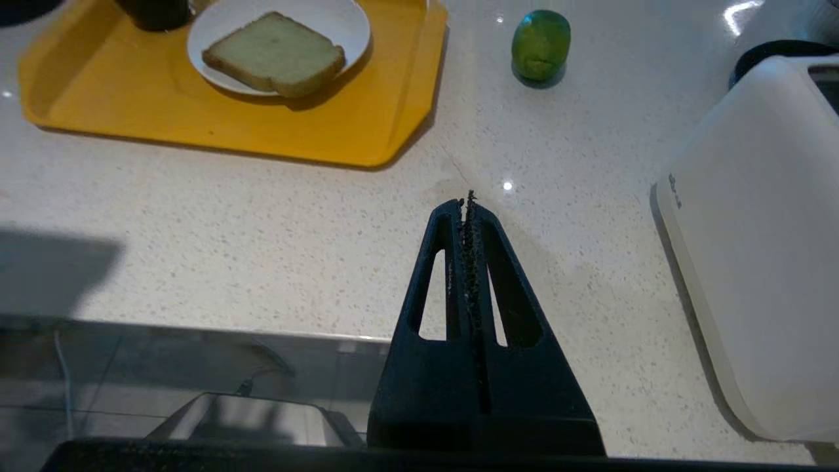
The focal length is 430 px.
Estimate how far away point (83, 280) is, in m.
0.346
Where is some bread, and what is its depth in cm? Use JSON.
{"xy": [274, 52], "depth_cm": 44.6}
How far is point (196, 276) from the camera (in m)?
0.350
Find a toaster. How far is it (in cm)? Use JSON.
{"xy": [761, 262], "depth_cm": 26.6}
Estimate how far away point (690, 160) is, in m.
0.330
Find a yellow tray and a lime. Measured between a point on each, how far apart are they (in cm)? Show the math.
Yellow tray: at (196, 118), depth ≈ 43.5 cm
Lime: at (539, 44), depth ≈ 43.7 cm
Difference across the image ≈ 36.3 cm
Depth difference = 43.7 − 43.5 = 0.2 cm
Distance = √(difference across the image² + depth difference²) = √(36.3² + 0.2²) = 36.3 cm
